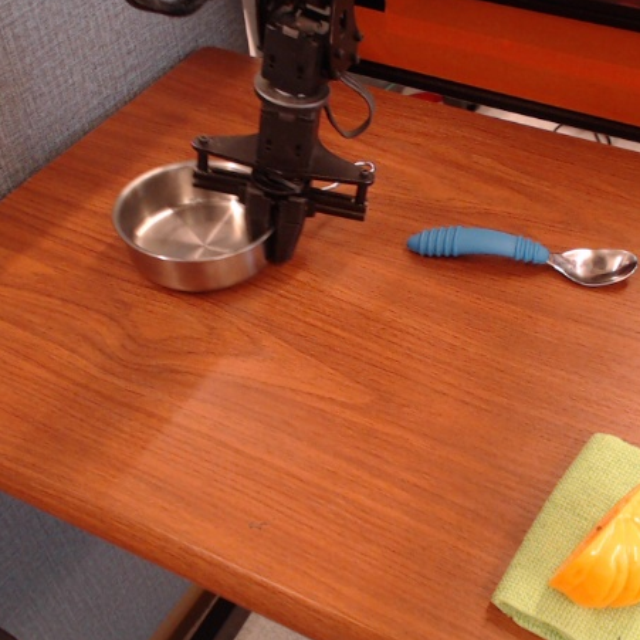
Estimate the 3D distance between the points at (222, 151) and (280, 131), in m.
0.038
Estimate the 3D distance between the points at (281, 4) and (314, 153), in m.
0.082
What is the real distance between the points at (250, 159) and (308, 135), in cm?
3.8
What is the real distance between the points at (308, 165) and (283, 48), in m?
0.072
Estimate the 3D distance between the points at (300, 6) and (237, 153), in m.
0.086
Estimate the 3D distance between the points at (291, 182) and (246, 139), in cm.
3.5
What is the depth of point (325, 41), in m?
0.431
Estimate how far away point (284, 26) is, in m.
0.424
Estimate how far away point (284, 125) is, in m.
0.457
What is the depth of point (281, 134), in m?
0.461
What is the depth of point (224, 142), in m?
0.481
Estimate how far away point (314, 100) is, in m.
0.447
